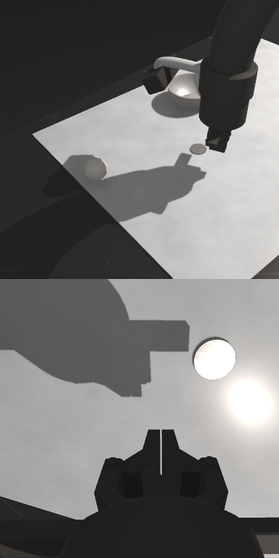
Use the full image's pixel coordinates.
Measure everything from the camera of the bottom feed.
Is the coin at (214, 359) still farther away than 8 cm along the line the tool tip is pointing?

No.

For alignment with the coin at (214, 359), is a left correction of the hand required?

No.

